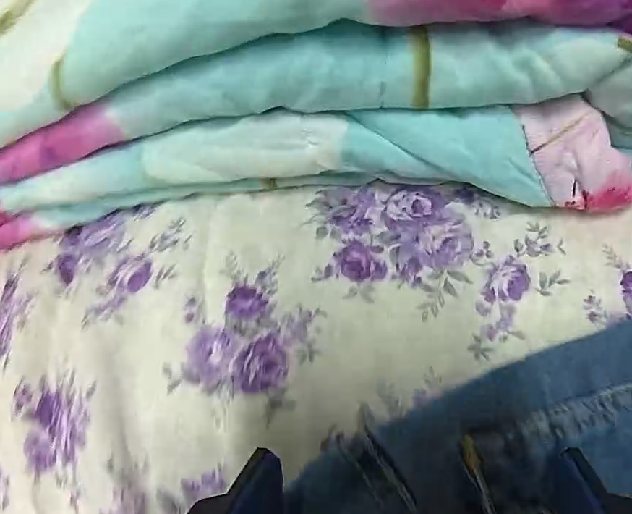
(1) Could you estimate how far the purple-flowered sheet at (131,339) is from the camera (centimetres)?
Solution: roughly 16.9 centimetres
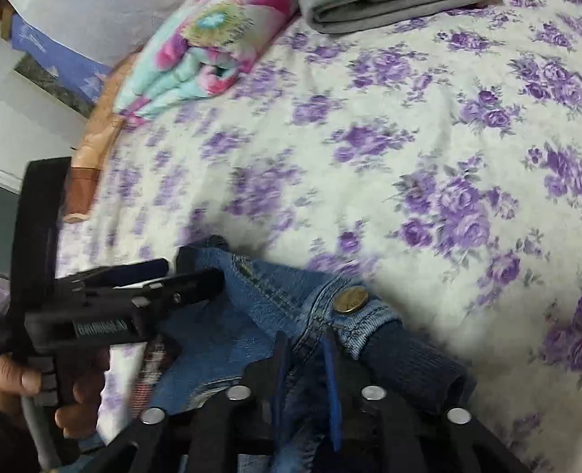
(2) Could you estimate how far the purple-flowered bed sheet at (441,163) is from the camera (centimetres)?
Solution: roughly 16.4 centimetres
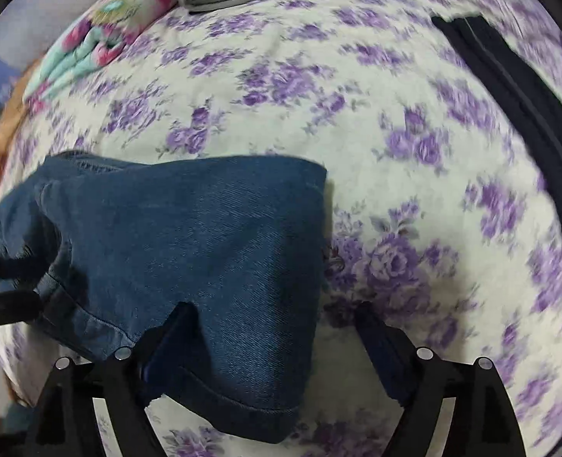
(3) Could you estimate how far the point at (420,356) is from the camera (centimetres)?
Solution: roughly 6.4 centimetres
